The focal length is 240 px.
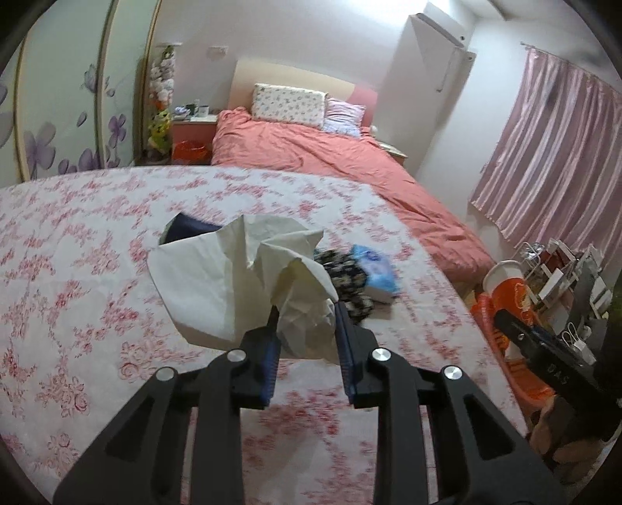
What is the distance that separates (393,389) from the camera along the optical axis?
59 mm

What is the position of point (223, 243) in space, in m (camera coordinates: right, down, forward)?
(-0.045, -0.005, 0.120)

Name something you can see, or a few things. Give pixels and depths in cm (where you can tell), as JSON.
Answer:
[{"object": "blue tissue pack", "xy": [375, 272]}, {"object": "crumpled white tissue", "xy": [241, 272], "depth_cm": 11.4}]

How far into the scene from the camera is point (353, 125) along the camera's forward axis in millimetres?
2046

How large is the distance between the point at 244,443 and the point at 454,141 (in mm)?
3248

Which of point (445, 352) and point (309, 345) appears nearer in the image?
point (309, 345)

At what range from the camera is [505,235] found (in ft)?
5.848

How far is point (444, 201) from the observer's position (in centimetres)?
260.7

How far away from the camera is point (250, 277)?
0.112 metres

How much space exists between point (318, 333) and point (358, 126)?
241.2 cm

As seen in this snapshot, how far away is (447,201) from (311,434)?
3061 mm

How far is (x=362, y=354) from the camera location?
0.261ft

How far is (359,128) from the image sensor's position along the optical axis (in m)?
2.091

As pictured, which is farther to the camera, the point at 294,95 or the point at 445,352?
the point at 294,95

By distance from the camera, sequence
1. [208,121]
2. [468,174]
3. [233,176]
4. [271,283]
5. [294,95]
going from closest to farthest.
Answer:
[271,283]
[233,176]
[208,121]
[294,95]
[468,174]

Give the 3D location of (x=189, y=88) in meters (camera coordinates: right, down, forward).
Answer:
(-1.070, -1.473, 1.552)

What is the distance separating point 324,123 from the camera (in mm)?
1941

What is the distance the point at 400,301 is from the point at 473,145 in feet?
9.443
